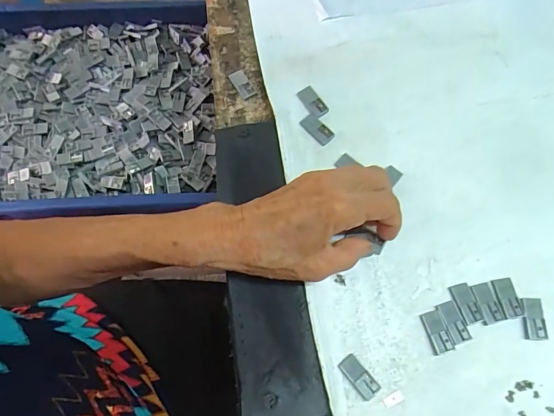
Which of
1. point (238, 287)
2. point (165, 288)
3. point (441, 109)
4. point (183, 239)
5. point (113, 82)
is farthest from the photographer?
point (113, 82)

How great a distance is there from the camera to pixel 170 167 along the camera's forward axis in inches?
17.48

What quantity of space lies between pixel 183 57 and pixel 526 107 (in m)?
0.391

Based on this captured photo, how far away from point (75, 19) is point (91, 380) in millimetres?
482

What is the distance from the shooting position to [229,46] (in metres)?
0.345

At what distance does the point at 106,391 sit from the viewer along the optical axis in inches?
10.17

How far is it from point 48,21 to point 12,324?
478mm

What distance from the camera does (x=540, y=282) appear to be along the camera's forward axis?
0.279 m

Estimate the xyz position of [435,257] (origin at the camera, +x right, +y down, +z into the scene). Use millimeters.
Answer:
(116, 36, 286)

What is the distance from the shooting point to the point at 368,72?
0.338 metres

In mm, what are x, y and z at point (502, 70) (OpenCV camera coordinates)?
(196, -120, 339)

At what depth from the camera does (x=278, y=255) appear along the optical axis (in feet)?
0.760

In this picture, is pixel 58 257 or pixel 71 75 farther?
pixel 71 75

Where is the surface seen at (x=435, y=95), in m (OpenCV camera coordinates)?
(0.134, -0.096, 0.332)

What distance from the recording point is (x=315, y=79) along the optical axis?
0.329 meters

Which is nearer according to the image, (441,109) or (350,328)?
(350,328)

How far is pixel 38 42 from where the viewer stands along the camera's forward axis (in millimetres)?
523

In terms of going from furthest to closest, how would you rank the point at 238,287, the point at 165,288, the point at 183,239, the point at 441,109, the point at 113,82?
the point at 113,82 > the point at 165,288 > the point at 441,109 > the point at 238,287 > the point at 183,239

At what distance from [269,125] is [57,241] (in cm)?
16.9

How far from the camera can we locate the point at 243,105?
327 millimetres

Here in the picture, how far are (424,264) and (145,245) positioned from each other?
0.194 metres

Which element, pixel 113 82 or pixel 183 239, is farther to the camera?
pixel 113 82

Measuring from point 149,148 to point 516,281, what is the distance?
0.381 meters
